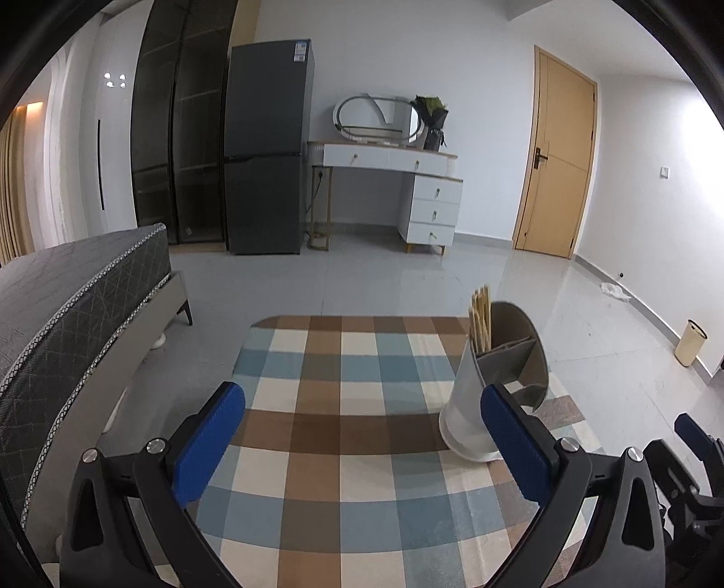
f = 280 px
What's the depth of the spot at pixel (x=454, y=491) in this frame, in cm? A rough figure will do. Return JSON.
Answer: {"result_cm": 26}
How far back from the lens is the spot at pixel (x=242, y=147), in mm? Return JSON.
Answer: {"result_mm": 1286}
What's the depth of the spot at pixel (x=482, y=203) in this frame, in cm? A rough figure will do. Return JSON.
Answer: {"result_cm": 210}
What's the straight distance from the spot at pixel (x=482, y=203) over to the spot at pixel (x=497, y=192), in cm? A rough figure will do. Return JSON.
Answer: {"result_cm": 18}
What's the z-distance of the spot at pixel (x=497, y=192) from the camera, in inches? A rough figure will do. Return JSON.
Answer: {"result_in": 80}
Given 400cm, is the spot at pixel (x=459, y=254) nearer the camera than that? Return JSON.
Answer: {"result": true}
